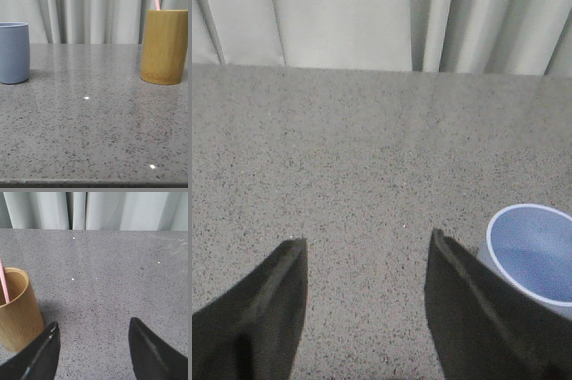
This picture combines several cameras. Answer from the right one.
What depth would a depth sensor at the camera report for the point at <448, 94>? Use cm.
I'd estimate 56.5 cm.

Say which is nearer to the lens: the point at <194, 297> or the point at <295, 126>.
It looks like the point at <194, 297> is nearer.

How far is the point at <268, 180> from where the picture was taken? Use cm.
42.3 cm, roughly.

